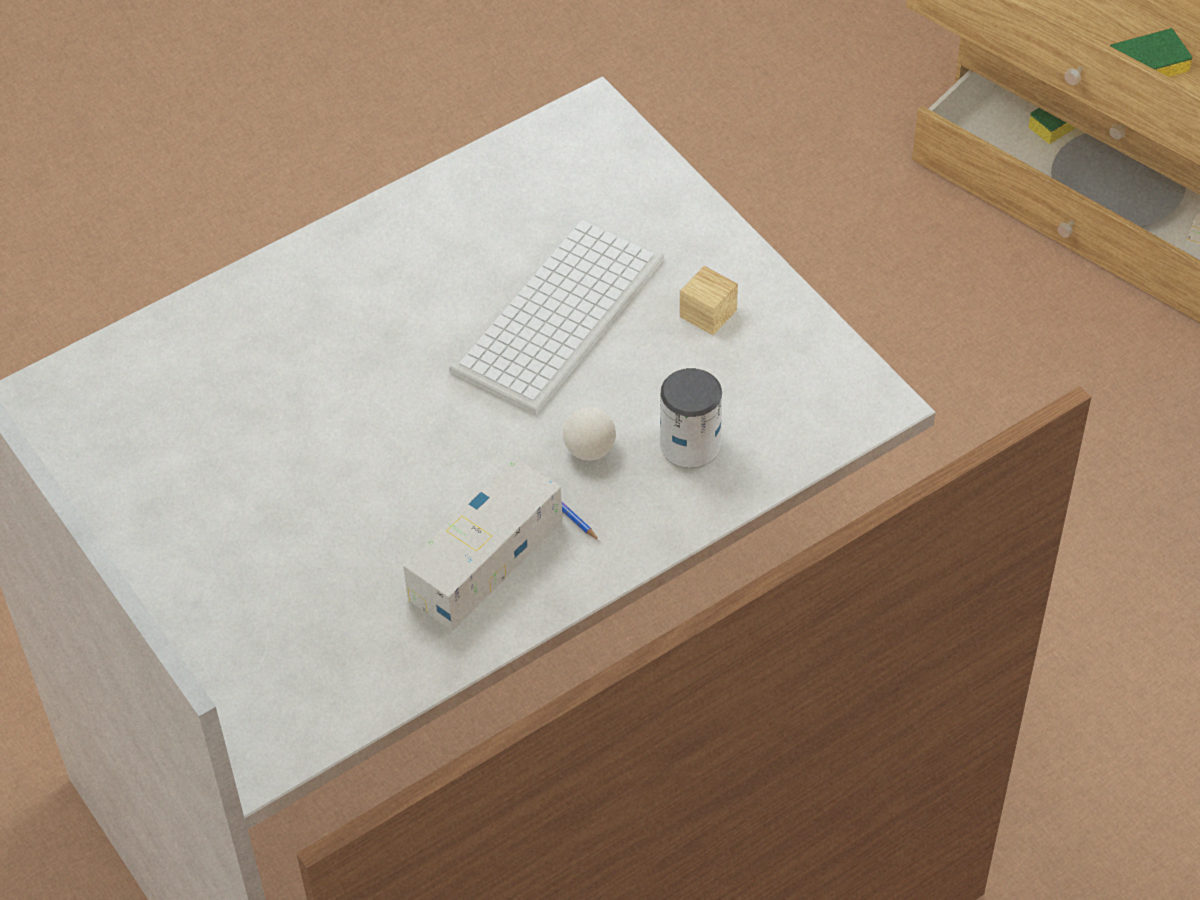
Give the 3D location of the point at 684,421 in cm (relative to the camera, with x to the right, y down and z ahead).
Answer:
(10.0, -3.4, 306.6)

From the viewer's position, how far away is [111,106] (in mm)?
4835

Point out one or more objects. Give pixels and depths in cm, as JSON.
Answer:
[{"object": "can", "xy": [690, 417], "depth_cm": 305.8}]

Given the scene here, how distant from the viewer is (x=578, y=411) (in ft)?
10.251

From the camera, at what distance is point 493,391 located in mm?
3211

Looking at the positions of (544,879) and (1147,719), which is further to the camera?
(1147,719)

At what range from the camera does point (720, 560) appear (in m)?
4.187

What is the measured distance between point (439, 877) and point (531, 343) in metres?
0.790

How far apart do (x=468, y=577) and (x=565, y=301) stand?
1.558 feet

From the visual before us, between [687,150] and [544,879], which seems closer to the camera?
[544,879]

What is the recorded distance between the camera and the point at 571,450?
3.124 meters

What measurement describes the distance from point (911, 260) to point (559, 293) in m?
1.417

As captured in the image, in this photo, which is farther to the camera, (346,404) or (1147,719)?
(1147,719)

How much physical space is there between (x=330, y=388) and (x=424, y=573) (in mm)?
364

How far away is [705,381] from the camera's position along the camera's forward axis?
10.116ft

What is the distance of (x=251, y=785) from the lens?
2.887m

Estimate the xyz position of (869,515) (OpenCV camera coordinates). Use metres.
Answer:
(0.290, 0.070, 2.783)

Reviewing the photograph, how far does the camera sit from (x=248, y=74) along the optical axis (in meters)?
4.880
